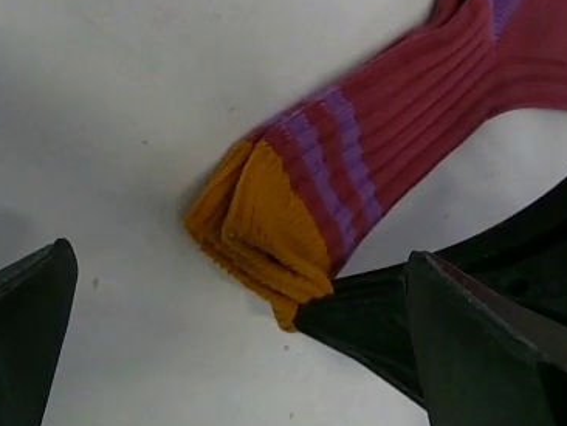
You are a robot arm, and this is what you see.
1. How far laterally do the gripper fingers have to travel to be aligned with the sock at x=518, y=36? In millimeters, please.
Right by 128mm.
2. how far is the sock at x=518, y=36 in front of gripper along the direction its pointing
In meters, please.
0.164m.
